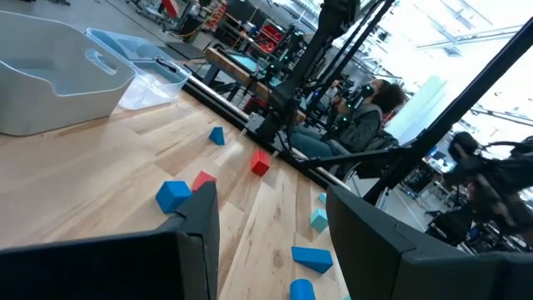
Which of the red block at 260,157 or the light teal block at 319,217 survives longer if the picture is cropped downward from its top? The light teal block.
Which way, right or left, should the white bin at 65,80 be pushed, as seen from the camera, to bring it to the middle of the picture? Right.
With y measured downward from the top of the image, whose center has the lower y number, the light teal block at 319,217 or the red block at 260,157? The red block.
